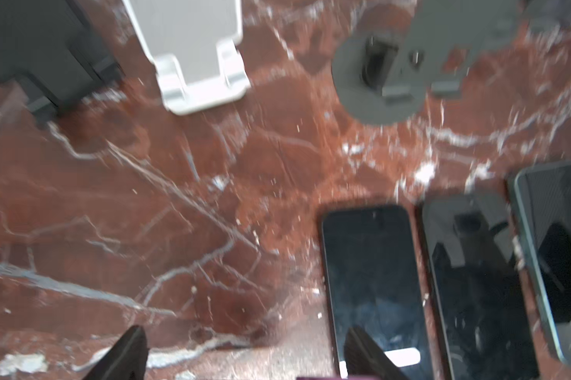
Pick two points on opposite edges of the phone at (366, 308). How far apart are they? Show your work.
Actual size ~ 7.3 cm
Edges: (331, 314), (422, 301)
Apparent size = sqrt((422 - 331)**2 + (314 - 301)**2) = 92 px
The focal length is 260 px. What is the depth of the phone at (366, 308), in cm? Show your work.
Distance from the camera = focal length * actual size / apparent size = 260 * 7.3 / 92 = 20.6 cm
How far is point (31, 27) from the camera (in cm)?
15.5
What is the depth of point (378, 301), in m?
0.199
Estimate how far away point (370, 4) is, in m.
0.236
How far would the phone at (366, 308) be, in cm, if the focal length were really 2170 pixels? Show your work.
Distance from the camera = focal length * actual size / apparent size = 2170 * 7.3 / 92 = 172.2 cm
